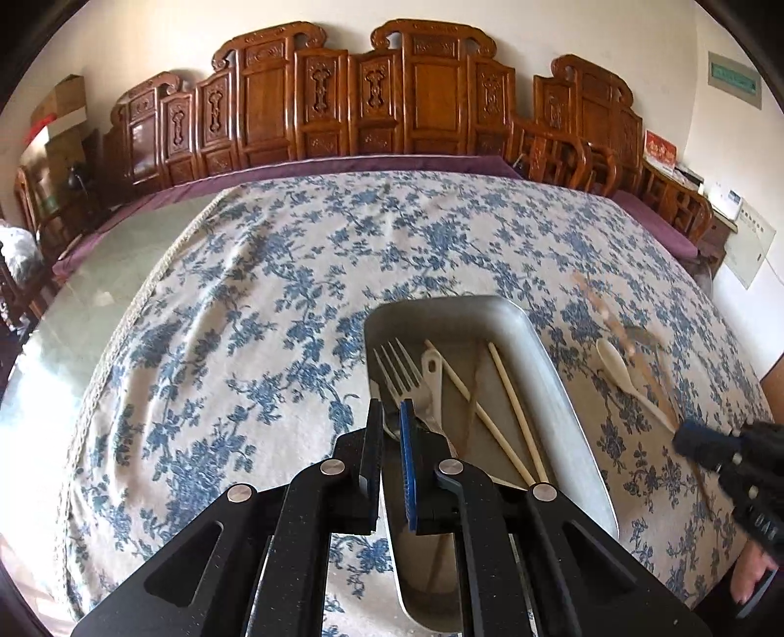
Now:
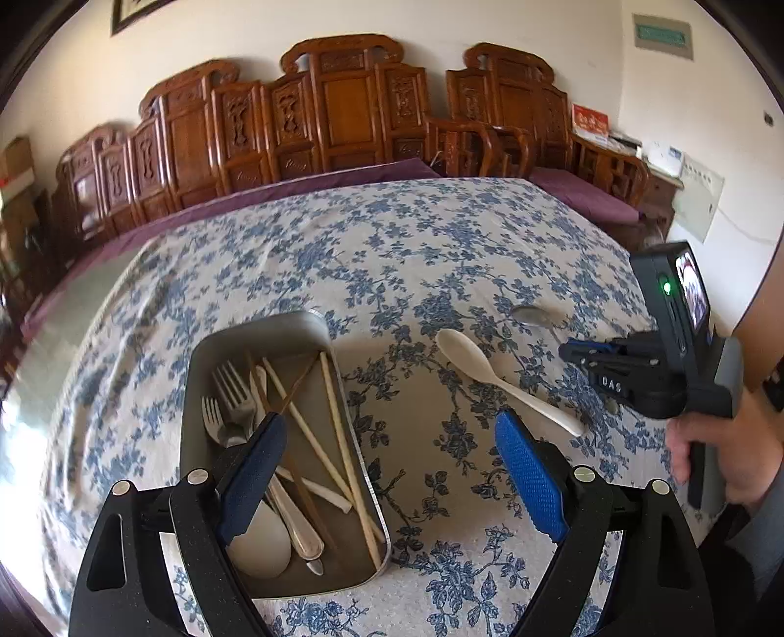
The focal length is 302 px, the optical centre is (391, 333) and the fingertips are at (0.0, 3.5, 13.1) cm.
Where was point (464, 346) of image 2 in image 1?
[614, 358]
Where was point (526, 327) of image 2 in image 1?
[643, 347]
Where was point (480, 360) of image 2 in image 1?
[625, 372]
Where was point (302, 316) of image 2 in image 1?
[490, 302]
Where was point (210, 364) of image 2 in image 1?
[373, 339]
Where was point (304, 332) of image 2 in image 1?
[484, 319]
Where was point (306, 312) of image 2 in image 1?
[497, 299]
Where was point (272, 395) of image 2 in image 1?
[446, 386]
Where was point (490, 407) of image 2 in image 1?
[631, 415]
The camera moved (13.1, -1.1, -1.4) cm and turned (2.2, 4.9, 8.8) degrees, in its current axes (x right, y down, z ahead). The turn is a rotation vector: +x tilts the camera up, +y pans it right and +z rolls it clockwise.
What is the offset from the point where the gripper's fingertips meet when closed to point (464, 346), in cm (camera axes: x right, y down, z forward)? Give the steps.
Match in image 1: (614, 358)
Lens distortion: too large to triangulate
Estimated depth ≈ 26.6 cm
Right of the camera ≈ 6.6 cm
Down from the camera ≈ 1.2 cm
Offset = (right, down, depth) - fingertips = (6.6, 1.2, 26.6) - (0.0, 3.5, 13.1) = (6.6, -2.3, 13.5) cm
Between the fingers? no
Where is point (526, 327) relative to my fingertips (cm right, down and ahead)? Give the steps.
Match in image 1: (643, 347)
Lens distortion: too large to triangulate
Estimated depth ≈ 30.0 cm
Right of the camera ≈ 14.3 cm
Down from the camera ≈ -0.7 cm
Offset = (right, down, depth) - fingertips = (14.3, -0.7, 30.0) - (0.0, 3.5, 13.1) = (14.3, -4.2, 16.9) cm
Between the fingers? no
